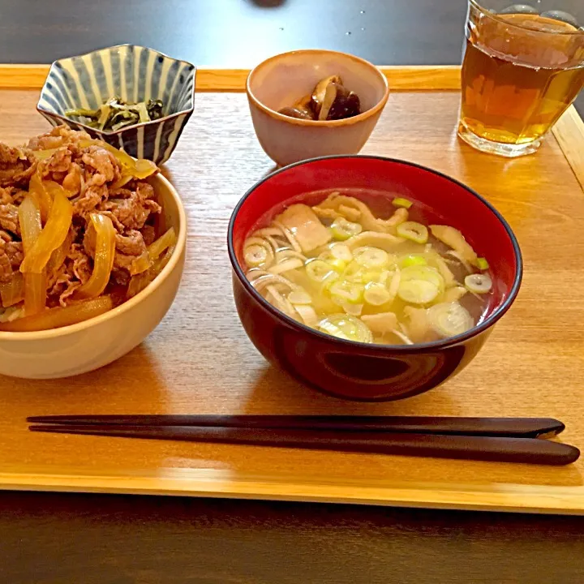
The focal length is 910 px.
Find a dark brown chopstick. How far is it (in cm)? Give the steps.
Pixel: (343, 422)
Edge pixels: (27, 418), (562, 427)
Size in pixels = √((562 − 27)² + (427 − 418)²) = 535 px
Actual size ≈ 22.8 cm
Depth = focal length × actual size ÷ size in pixels = 910 × 22.8 ÷ 535 = 38.8 cm
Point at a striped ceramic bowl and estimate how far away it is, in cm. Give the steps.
Pixel: (125, 85)
Edge pixels: (47, 82), (193, 108)
Size in pixels = √((193 − 47)² + (108 − 82)²) = 148 px
Actual size ≈ 8.8 cm
Depth = focal length × actual size ÷ size in pixels = 910 × 8.8 ÷ 148 = 54.1 cm
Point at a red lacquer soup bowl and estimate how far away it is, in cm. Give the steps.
Pixel: (351, 355)
Edge pixels: (237, 302), (519, 253)
Size in pixels = √((519 − 237)² + (302 − 253)²) = 286 px
Actual size ≈ 12.0 cm
Depth = focal length × actual size ÷ size in pixels = 910 × 12.0 ÷ 286 = 38.2 cm
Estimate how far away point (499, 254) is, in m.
0.40
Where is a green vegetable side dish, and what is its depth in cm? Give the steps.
Pixel: (118, 113)
Edge pixels: (66, 117), (161, 110)
Size in pixels = √((161 − 66)² + (117 − 110)²) = 95 px
Actual size ≈ 5.6 cm
Depth = focal length × actual size ÷ size in pixels = 910 × 5.6 ÷ 95 = 53.6 cm
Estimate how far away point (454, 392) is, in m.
0.41
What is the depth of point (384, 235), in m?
0.43
